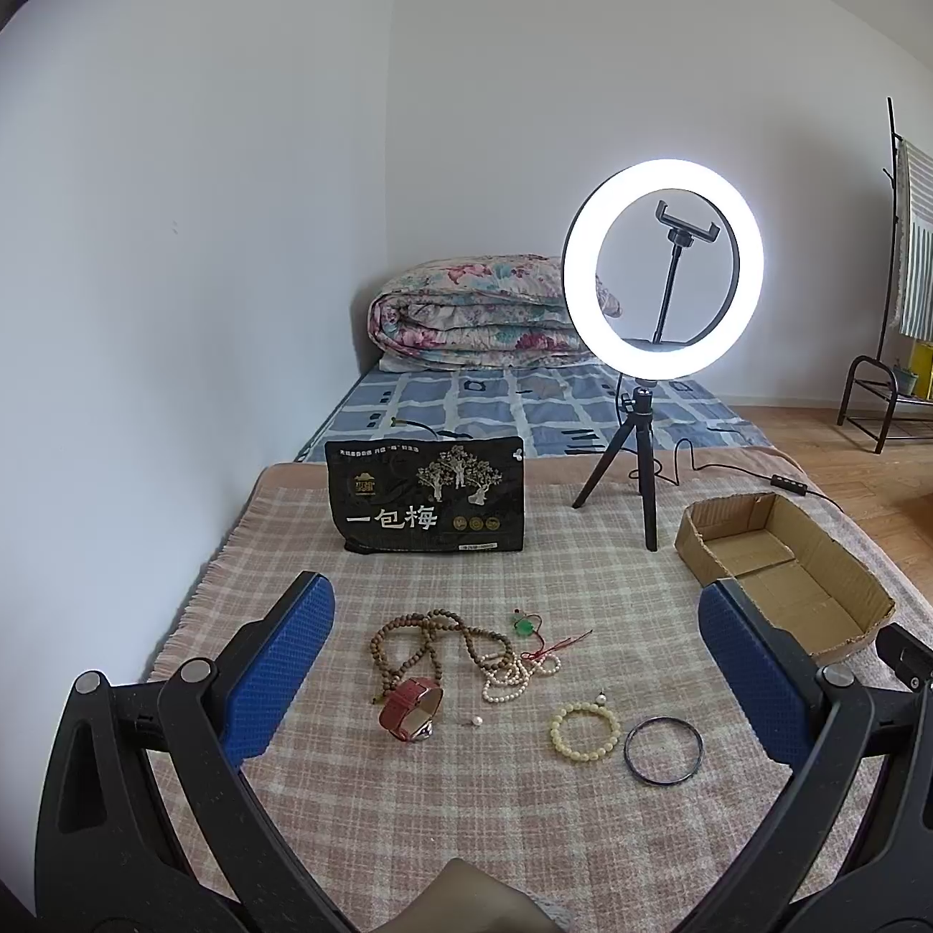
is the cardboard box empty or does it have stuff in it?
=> the cardboard box is empty.
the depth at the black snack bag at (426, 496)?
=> 519 millimetres
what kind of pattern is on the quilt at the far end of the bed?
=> a colorful floral print
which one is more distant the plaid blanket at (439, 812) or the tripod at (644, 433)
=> the tripod
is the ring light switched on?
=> yes, the ring light is glowing bright white.
